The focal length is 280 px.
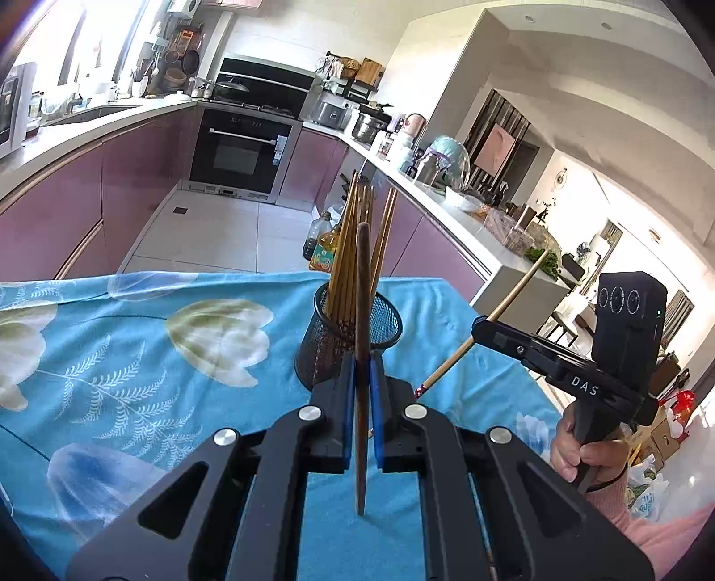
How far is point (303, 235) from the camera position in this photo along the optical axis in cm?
212.5

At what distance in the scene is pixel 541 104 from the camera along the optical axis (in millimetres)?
2362

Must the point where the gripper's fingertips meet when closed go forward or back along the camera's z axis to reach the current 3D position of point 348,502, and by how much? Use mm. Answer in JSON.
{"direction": "forward", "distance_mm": 63}

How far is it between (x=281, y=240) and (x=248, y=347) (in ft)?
5.775

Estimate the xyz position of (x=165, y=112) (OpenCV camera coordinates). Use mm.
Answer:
(-1075, -974, 993)

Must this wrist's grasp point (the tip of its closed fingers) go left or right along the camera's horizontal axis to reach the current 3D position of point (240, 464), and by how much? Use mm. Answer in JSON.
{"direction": "left", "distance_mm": 35}

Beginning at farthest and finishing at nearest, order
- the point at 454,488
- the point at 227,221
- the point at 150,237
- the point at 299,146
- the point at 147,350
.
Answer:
the point at 299,146 > the point at 227,221 > the point at 150,237 > the point at 147,350 > the point at 454,488

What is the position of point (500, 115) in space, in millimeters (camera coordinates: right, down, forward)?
(1944, -2399, 2894)

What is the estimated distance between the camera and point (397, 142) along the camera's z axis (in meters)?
1.655

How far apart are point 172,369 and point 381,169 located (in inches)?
54.70

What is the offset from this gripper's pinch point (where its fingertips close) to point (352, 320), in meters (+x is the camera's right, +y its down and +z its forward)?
(-0.007, -0.003, 0.147)

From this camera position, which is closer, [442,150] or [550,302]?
[550,302]

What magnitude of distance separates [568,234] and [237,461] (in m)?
5.537

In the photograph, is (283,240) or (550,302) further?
(283,240)

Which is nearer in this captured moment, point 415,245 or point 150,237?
point 415,245

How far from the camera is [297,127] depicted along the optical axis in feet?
6.309

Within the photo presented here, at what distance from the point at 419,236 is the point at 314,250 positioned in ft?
2.761

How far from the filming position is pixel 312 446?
7.1 centimetres

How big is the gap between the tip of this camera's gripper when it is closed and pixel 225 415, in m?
0.173

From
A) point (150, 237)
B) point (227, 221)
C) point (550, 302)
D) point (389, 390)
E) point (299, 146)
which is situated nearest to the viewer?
point (389, 390)

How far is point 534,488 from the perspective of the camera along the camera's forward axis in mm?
48

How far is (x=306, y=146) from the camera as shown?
205.4cm

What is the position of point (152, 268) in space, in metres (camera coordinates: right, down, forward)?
(-1.136, -0.113, 1.192)

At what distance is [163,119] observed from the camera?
1038mm

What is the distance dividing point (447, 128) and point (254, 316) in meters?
1.861

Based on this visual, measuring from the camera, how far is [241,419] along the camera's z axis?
22.0 cm

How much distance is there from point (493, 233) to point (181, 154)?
225.6cm
